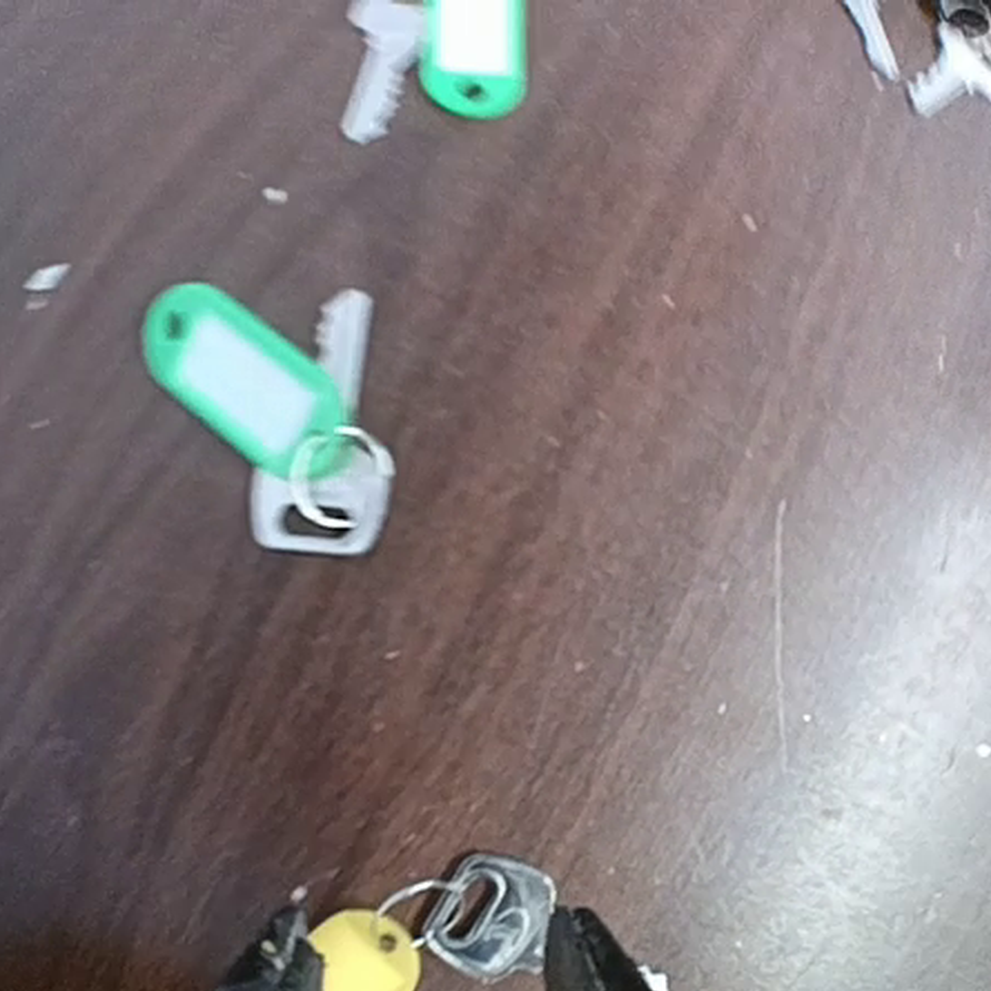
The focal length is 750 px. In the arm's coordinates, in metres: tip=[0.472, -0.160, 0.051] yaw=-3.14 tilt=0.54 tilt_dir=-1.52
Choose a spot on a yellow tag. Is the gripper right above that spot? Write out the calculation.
Yellow tag: at (373, 958)
Going straight down, the gripper lands at: (443, 856)
Gap right in the picture ≈ -0.014 m
Gap up in the picture ≈ -0.020 m
Picture right, in the arm's axes = (cos(yaw), sin(yaw)) = (cos(-3.14), sin(-3.14)) = (-1.000, -0.002)
Picture up, in the arm's axes = (-sin(yaw), cos(yaw)) = (0.002, -1.000)
Move = gap right * picture right + gap up * picture up = -0.014 * (-1.000, -0.002) + (-0.020) * (0.002, -1.000) = (0.014, 0.020) m
Target = tip + move = (0.472, -0.160) + (0.014, 0.020) = (0.486, -0.140) m
Length of the move = sqrt(0.014^2 + 0.020^2) = 0.024 m
Lined up (within 0.02 m)? 0.024 >= 0.02, so no
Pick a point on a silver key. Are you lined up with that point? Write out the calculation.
Silver key: at (393, 27)
Going straight down, the gripper lands at: (443, 856)
Gap right in the picture ≈ -0.011 m
Gap up in the picture ≈ 0.182 m
Picture right, in the arm's axes = (cos(yaw), sin(yaw)) = (cos(-3.14), sin(-3.14)) = (-1.000, -0.002)
Picture up, in the arm's axes = (-sin(yaw), cos(yaw)) = (0.002, -1.000)
Move = gap right * picture right + gap up * picture up = -0.011 * (-1.000, -0.002) + 0.182 * (0.002, -1.000) = (0.011, -0.182) m
Target = tip + move = (0.472, -0.160) + (0.011, -0.182) = (0.483, -0.342) m
Length of the move = sqrt(0.011^2 + (-0.182)^2) = 0.182 m
Lined up (within 0.02 m)? 0.182 >= 0.02, so no
